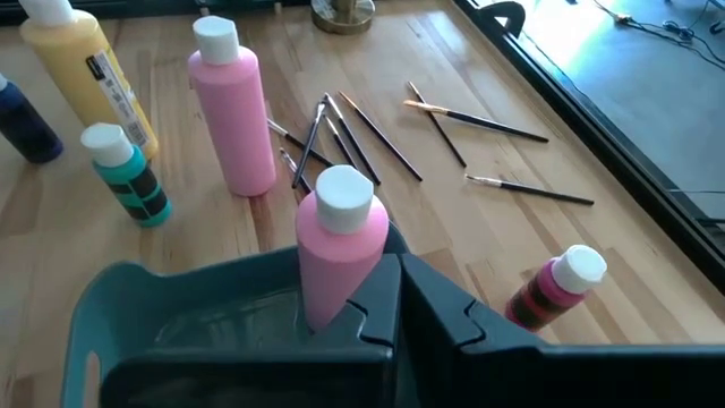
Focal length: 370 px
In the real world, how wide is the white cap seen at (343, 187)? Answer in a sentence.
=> A gripper closing on the white cap seen at (343, 187) needs an opening of about 2.5 centimeters.
